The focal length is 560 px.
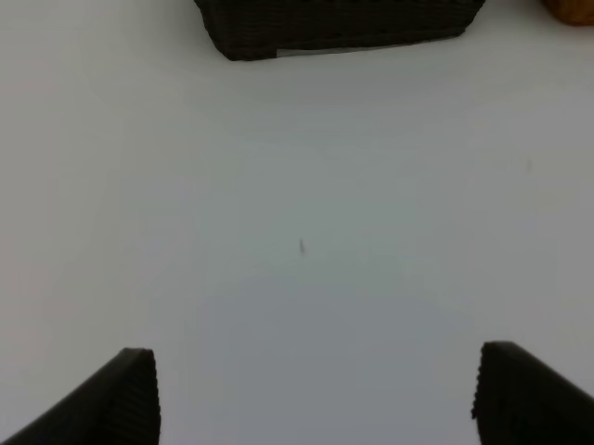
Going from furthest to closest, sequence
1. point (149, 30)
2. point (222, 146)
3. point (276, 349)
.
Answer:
point (149, 30) > point (222, 146) > point (276, 349)

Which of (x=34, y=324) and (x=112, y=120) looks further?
(x=112, y=120)

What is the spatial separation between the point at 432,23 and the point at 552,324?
286 mm

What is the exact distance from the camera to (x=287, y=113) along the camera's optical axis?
483mm

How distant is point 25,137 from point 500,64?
419mm

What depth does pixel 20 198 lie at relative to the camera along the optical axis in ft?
1.398

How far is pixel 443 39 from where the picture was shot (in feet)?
1.770

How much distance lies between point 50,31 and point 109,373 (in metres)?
0.505

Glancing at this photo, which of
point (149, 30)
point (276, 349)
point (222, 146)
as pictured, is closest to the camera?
point (276, 349)

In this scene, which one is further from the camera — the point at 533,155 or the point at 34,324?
the point at 533,155

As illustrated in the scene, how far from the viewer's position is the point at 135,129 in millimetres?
467

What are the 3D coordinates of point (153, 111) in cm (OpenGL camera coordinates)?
(-12.5, 9.7, -47.8)

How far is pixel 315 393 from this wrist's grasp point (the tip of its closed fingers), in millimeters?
246

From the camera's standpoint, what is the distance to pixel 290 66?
51.4 cm

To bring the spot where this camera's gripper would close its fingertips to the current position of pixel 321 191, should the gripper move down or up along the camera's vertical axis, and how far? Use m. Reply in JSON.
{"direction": "up", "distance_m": 0.058}

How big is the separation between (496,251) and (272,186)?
0.176 metres

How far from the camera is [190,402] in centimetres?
35.2

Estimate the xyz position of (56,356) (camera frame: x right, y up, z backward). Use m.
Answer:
(-0.157, -0.083, -0.364)

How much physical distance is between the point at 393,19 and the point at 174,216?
10.21 inches

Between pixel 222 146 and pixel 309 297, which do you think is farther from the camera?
pixel 222 146

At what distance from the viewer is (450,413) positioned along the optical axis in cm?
35.5

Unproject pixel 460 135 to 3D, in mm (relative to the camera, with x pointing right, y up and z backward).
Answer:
(134, 77, -477)

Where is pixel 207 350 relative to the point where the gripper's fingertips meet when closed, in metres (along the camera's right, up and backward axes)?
(-0.065, -0.051, -0.246)

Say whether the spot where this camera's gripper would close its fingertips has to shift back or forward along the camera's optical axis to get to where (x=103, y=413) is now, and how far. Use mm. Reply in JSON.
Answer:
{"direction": "back", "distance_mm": 30}

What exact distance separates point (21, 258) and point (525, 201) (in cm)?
37.7

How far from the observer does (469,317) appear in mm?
390

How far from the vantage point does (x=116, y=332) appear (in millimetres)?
374
